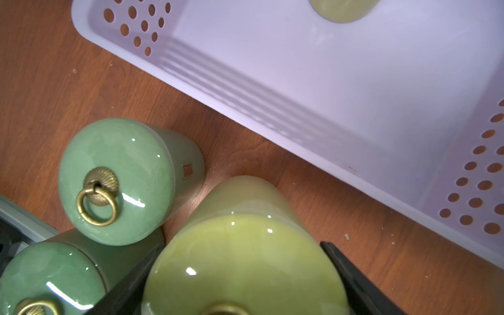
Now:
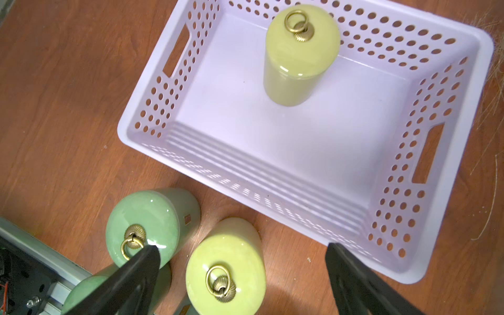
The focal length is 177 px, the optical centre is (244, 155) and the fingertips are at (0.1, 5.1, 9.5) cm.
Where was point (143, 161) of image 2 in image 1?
[127, 93]
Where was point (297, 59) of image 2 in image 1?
out of view
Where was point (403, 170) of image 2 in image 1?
out of view
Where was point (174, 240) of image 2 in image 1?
[167, 197]
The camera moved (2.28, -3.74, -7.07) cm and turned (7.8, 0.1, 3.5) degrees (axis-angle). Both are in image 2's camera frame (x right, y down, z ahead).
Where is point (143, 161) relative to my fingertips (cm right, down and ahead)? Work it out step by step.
In image 1: (127, 93)
Lens distortion: small, but non-square pixels can throw off triangulation
Estimated depth ≈ 27.5 cm
Right of the camera = (x - centre x) × depth / focal length = (143 - 244) × 27.5 / 177 = -15.7 cm
Down from the camera = (y - centre y) × depth / focal length = (161 - 155) × 27.5 / 177 = 0.9 cm
Offset = (right, down, depth) - fingertips = (-15.7, 0.9, 27.5) - (0.1, 5.1, 9.5) = (-15.8, -4.2, 18.0) cm
Between the fingers? no
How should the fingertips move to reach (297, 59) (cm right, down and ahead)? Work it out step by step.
In image 1: out of view, so can't triangulate
Estimated depth ≈ 18.6 cm
Right of the camera ≈ 5.6 cm
Down from the camera ≈ -9.4 cm
Offset = (right, down, depth) - fingertips = (5.6, -9.4, 18.6) - (0.1, 5.1, 9.5) = (5.5, -14.5, 9.1) cm
Between the fingers? no
